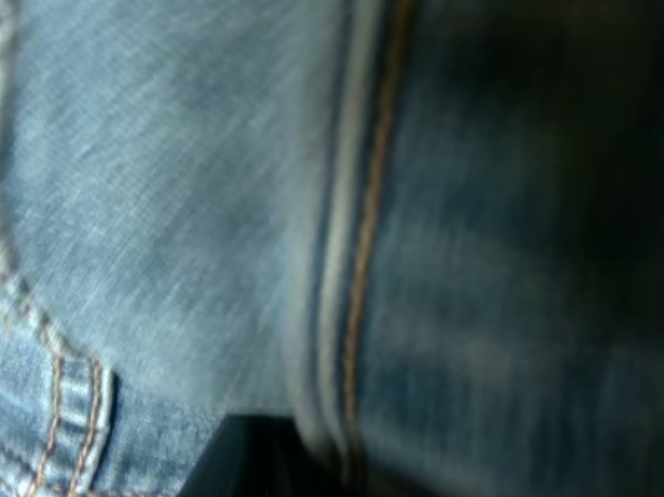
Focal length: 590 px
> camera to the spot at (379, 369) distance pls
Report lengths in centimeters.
9.3 cm
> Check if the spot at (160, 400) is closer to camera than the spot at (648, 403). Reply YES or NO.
NO
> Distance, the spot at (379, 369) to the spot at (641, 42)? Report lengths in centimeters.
5.5 cm
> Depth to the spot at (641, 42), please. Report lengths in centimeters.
6.9 cm
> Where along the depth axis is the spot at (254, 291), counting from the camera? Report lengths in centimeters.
10.3 cm
